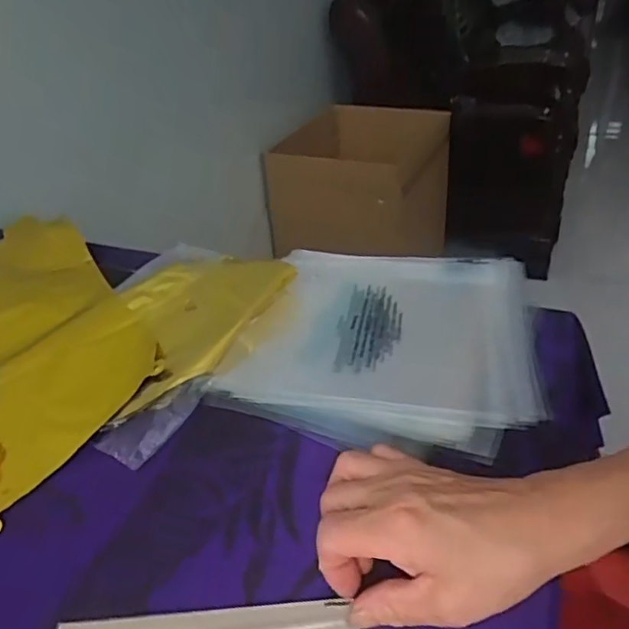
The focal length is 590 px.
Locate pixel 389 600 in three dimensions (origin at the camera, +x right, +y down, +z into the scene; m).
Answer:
(0.038, 0.145, 0.298)

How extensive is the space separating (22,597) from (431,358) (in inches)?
12.46

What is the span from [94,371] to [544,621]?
36.2 centimetres

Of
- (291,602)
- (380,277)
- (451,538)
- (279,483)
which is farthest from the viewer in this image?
(380,277)

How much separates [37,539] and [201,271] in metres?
0.268

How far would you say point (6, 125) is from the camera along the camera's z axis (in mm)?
1557

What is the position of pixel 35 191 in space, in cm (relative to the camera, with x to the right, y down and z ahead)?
(-80.0, -35.2, 168.3)

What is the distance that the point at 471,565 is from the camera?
0.282 metres

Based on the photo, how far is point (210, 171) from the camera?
5.275 ft

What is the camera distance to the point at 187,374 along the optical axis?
1.463 feet

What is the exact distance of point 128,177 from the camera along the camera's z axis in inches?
66.82

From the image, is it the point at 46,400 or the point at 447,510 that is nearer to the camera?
the point at 447,510

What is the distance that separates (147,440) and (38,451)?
0.080m

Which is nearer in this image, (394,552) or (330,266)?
(394,552)

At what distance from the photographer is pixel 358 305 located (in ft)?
1.722

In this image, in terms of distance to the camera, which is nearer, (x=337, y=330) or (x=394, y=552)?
(x=394, y=552)

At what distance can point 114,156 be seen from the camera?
163.9 cm

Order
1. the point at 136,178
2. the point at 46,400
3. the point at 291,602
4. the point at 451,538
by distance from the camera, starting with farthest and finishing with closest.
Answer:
the point at 136,178
the point at 46,400
the point at 291,602
the point at 451,538

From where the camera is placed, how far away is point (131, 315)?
1.737 feet

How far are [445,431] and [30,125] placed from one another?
1572mm

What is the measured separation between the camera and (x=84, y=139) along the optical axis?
5.369 feet

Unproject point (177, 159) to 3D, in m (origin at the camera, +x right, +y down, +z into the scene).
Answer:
(-0.391, -0.441, 1.671)

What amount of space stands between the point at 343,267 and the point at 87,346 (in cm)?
24.4
